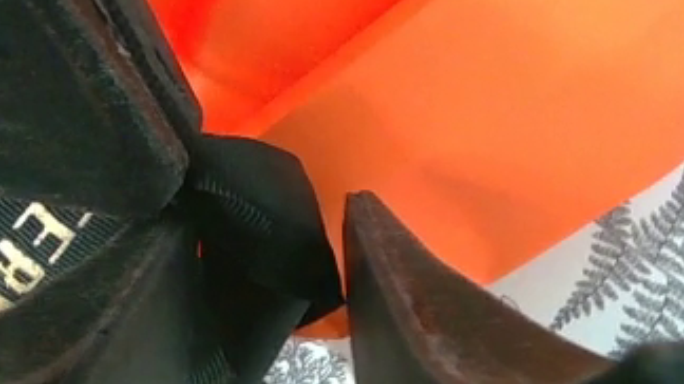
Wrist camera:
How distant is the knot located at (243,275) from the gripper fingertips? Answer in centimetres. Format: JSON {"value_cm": 2}
